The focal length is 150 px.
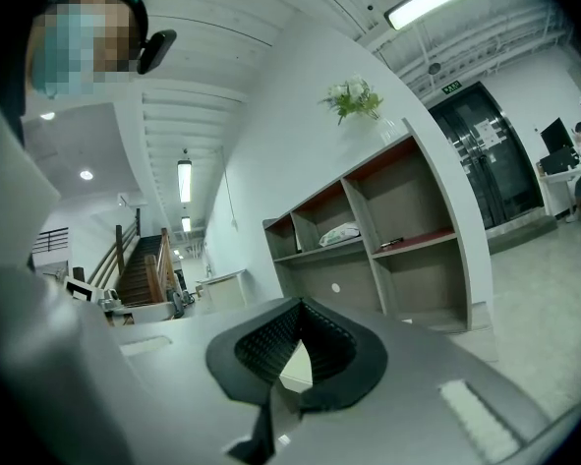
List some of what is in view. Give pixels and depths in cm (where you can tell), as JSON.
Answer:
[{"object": "wooden staircase", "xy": [141, 271]}, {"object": "white packet", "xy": [336, 234], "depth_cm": 53.3}, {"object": "open grey shelf", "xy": [464, 251]}, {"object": "potted plant", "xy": [355, 98], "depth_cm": 33.4}]

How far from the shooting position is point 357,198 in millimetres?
465

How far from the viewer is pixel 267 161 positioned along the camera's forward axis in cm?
104.4

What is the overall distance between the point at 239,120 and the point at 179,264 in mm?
5272

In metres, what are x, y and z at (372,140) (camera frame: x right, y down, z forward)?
(0.304, -0.349, 0.452)

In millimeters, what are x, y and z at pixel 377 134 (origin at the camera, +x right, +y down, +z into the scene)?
(316, -364, 430)

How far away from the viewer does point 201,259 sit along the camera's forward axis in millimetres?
5177

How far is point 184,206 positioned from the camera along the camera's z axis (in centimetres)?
338.9

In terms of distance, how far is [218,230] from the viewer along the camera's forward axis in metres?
2.70

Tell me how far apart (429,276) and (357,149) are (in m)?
0.55

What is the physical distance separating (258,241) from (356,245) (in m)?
0.99

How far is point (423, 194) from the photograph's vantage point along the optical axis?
0.35 m

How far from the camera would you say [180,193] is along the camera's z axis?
2.24 meters

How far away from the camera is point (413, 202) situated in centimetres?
38.5

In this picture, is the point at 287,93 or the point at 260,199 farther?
the point at 260,199

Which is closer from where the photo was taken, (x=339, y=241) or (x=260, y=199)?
(x=339, y=241)

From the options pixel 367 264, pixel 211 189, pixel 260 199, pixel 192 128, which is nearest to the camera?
pixel 367 264

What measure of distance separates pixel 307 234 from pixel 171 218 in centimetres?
470.7
